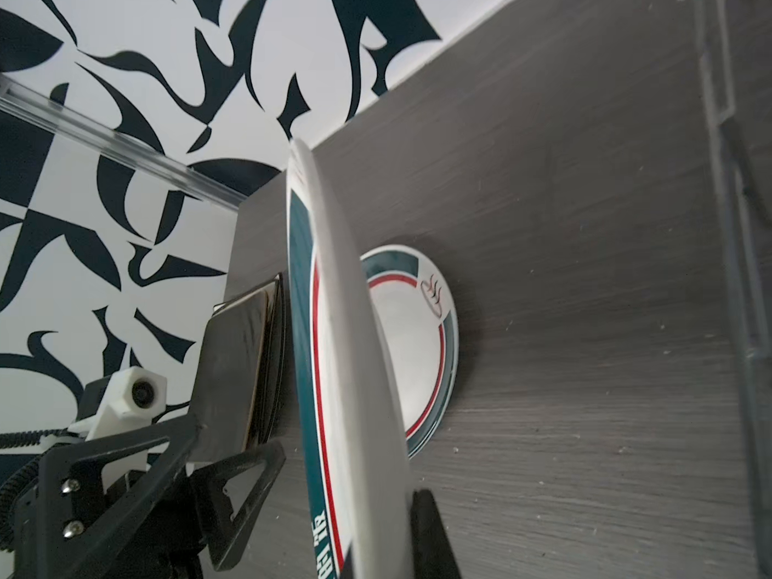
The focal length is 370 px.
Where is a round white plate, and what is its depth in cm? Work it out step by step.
Position in the image: (406, 281)
Edge pixels: (398, 245), (440, 418)
Size in the image = √((440 − 398)² + (418 − 245)²) = 178 px
True size ≈ 16.0 cm
Distance from the camera = focal length × true size / size in the image = 370 × 16.0 / 178 = 33.3 cm
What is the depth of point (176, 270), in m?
0.702
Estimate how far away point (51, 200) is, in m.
0.583
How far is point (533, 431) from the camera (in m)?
0.256
